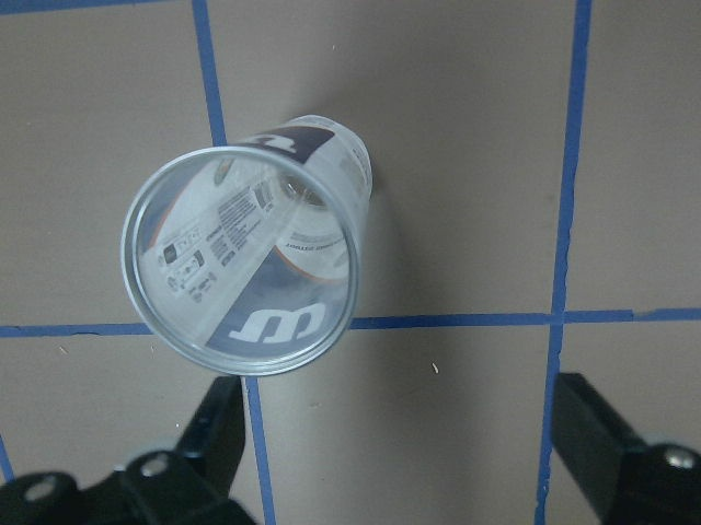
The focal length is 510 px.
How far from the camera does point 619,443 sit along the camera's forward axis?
107 mm

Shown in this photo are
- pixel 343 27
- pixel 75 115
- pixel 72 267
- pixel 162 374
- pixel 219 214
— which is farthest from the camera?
pixel 162 374

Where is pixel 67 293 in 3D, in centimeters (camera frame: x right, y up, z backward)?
(-22.8, -2.6, -39.9)

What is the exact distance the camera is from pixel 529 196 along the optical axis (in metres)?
0.35

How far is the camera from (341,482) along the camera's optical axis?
0.44 metres

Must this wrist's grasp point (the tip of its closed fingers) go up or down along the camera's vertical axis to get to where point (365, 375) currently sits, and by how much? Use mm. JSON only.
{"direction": "down", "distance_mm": 53}

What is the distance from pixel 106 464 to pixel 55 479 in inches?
16.40

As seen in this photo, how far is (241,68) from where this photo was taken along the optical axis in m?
0.34

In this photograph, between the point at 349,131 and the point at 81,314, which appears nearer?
the point at 349,131

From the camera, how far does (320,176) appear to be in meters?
0.17

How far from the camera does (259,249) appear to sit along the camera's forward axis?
0.26m

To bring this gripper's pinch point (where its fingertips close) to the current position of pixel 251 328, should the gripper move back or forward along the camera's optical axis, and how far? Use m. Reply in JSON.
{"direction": "forward", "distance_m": 0.041}

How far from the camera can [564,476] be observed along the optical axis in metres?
0.43

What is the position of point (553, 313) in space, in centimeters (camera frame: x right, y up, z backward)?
(14.4, -3.9, -38.0)

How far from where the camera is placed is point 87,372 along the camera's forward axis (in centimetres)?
42.2

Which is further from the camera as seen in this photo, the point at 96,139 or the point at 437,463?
the point at 437,463

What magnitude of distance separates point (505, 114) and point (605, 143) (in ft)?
0.23

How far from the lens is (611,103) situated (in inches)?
13.05

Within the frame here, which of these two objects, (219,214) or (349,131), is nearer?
(219,214)

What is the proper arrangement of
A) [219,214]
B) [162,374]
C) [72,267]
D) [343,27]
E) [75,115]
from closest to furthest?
[219,214] < [343,27] < [75,115] < [72,267] < [162,374]

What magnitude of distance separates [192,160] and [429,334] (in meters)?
0.27

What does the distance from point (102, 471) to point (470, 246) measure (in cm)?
37.7

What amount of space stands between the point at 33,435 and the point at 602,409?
0.49m

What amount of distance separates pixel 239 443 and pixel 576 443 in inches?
3.46

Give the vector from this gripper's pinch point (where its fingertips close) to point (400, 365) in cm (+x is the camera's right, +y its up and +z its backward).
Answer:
(2.1, -4.4, -24.3)

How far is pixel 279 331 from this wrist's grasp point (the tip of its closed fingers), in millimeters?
58

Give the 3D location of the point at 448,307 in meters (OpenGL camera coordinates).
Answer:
(0.067, -0.035, -0.384)
